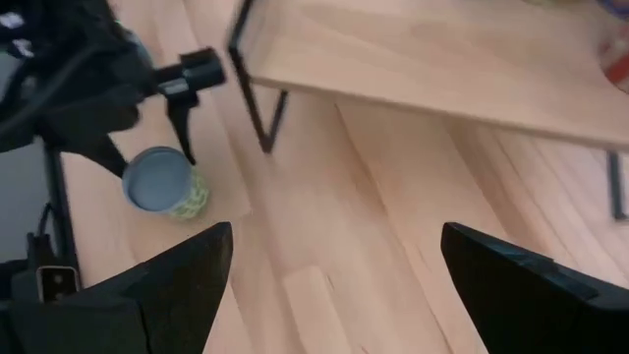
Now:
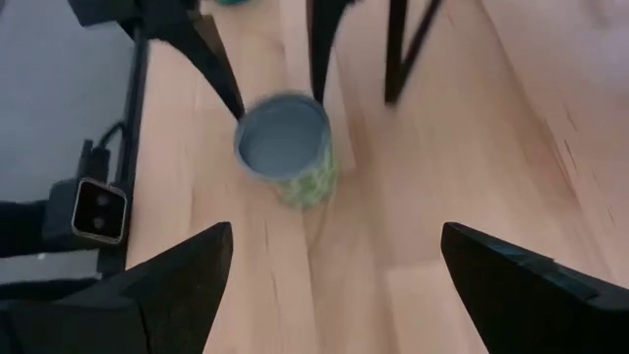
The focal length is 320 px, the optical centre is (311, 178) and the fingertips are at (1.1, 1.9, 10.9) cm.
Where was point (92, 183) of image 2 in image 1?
[48, 267]
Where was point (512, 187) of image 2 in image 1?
[350, 207]
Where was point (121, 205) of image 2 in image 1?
[72, 276]
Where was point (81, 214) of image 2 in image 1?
[46, 294]
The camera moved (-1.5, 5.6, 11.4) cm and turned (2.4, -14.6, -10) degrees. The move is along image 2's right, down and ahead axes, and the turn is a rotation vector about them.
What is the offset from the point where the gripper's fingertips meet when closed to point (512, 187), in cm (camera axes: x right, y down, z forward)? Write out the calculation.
Match in image 1: (350, 207)
Lens distortion: small
Corrected for the turn = (350, 207) rotated by (-2.4, 14.6, 10) degrees = (430, 237)
Parallax in x = 430 − 512 = -82 px
Pixels from centre = 430 − 311 = 119 px
Depth = (focal length × move right − pixels from centre × move ahead) / parallax = (320 × (-1.5) − 119 × 11.4) / (-82) = (-480 − 1356.6) / (-82) = -1836.6 / (-82) = 22.4 cm
Right of the camera = (x − centre x) × depth / focal length = (512 − 311) × 22.4 / 320 = 14.1 cm
Down from the camera = (y − centre y) × depth / focal length = (187 − 178) × 22.4 / 320 = 0.6 cm
Offset = (right, down, depth) − fingertips = (14.1, 0.6, 22.4) − (1.1, 1.9, 10.9) = (13.0, -1.3, 11.5) cm
Would the fingertips close on that exact spot? no
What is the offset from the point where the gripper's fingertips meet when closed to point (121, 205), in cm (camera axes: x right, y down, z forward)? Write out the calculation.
Match in image 1: (72, 276)
Lens distortion: small
Corrected for the turn = (72, 276) rotated by (-2.4, 14.6, 10) degrees = (167, 245)
Parallax in x = 167 − 121 = 46 px
Pixels from centre = 167 − 311 = -144 px
Depth = (focal length × move right − pixels from centre × move ahead) / parallax = (320 × (-1.5) − (-144) × 11.4) / 46 = (-480 − (-1641.6)) / 46 = 1161.6 / 46 = 25.3 cm
Right of the camera ≈ -15.3 cm
Down from the camera ≈ 2.1 cm
Offset = (right, down, depth) − fingertips = (-15.3, 2.1, 25.3) − (1.1, 1.9, 10.9) = (-16.4, 0.2, 14.4) cm
Would the fingertips close on that exact spot? no
